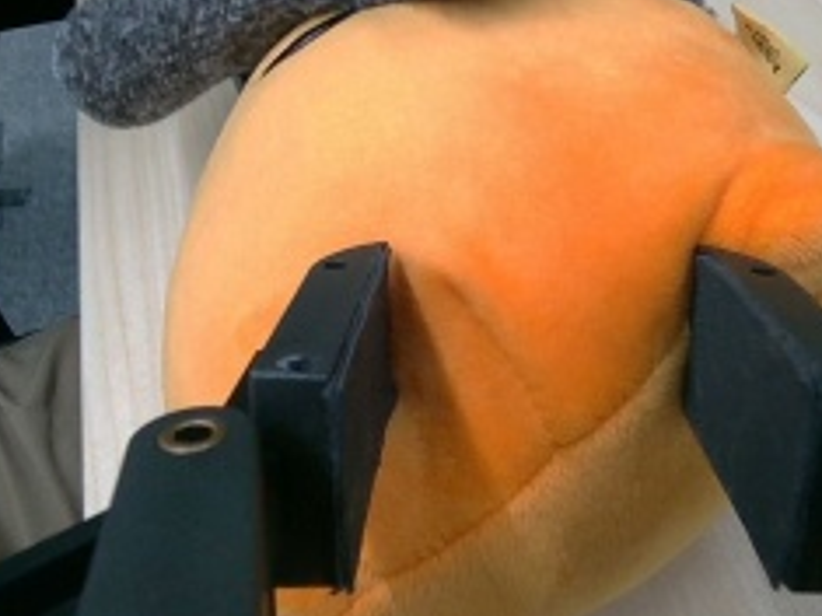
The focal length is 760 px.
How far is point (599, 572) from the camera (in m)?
0.103
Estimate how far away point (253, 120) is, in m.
0.133
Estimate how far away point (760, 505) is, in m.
0.077
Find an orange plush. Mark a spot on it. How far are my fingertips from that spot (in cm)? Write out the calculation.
Where the fingertips would meet: at (525, 292), depth ≈ 11.2 cm
Orange plush: at (533, 127), depth ≈ 11.7 cm
Ahead = object depth − fingertip depth = 11.7 − 11.2 = 0.5 cm
Right of the fingertips ≈ 0.2 cm
Down from the fingertips ≈ -2.5 cm
Total distance = √(ahead² + right² + down²) = √(0.5² + 0.2² + (-2.5)²) = 2.6 cm
